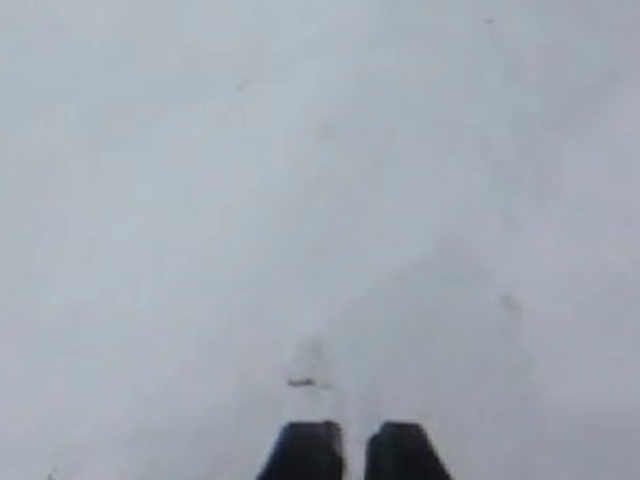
From the lens, the spot at pixel (403, 228) is about 0.386 m away.
For the spot at pixel (236, 447) versus the spot at pixel (32, 392), the deeper object is the spot at pixel (32, 392).
The nearer to the camera, of the spot at pixel (464, 66) and the spot at pixel (274, 348), is the spot at pixel (274, 348).
From where the picture was taken, the spot at pixel (384, 224) is about 0.392 m away.
The spot at pixel (605, 72) has a depth from the camera of 0.393 m.
